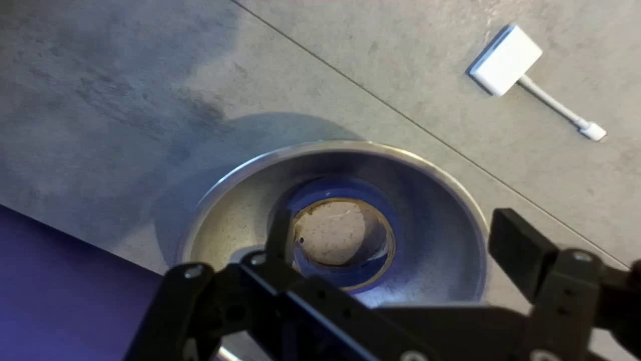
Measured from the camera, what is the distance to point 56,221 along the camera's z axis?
0.289m

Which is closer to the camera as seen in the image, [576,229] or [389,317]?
[389,317]

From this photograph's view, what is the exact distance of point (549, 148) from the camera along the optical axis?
0.271 metres

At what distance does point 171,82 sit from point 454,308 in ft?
0.743

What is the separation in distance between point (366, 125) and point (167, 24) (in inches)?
5.71

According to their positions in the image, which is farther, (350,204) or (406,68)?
(350,204)

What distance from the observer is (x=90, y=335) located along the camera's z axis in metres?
0.267

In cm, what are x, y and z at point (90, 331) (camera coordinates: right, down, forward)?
(-16.9, 10.9, 26.8)

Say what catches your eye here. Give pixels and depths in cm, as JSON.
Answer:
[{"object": "blue tape", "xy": [332, 189], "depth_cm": 25.8}]

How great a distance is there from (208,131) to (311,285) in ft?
0.639

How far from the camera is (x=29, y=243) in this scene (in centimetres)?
28.7

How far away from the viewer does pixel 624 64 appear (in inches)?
9.68

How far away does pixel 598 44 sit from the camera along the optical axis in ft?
0.789

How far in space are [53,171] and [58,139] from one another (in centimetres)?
2.7

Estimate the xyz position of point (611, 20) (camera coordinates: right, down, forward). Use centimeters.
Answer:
(18.4, -10.3, 23.4)

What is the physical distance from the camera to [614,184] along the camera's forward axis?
11.23 inches

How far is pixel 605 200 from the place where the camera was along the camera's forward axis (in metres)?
0.291

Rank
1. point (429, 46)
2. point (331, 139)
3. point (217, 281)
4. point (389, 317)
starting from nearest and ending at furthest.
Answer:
point (389, 317)
point (217, 281)
point (429, 46)
point (331, 139)
